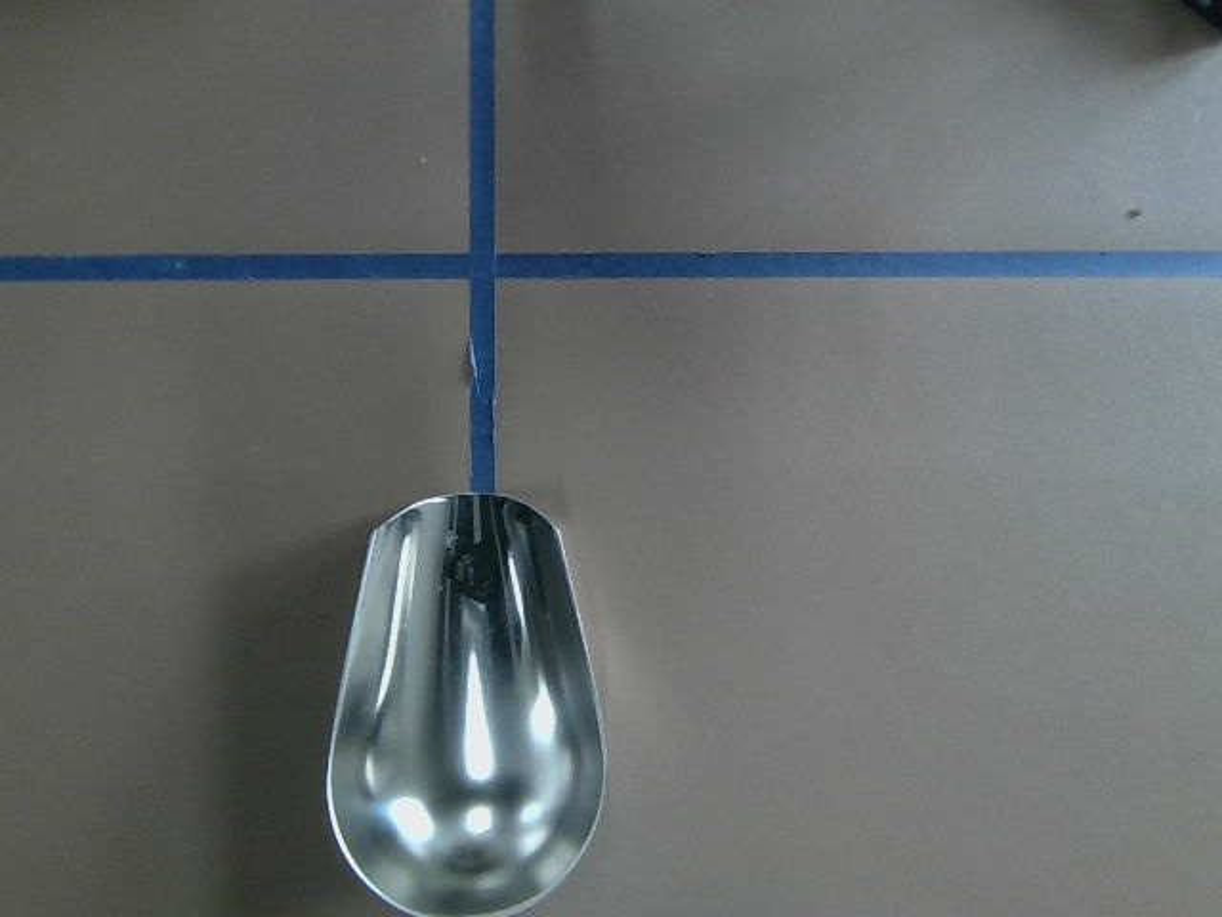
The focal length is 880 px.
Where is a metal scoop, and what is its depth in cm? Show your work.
Position in the image: (464, 768)
Edge pixels: (338, 704), (596, 704)
Size in the image = 596 - 338 = 258 px
Real size ~ 9.3 cm
Depth = focal length * real size / size in the image = 880 * 9.3 / 258 = 31.7 cm
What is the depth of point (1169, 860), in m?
0.353
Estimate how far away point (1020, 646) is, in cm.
35.2
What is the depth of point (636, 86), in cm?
34.8
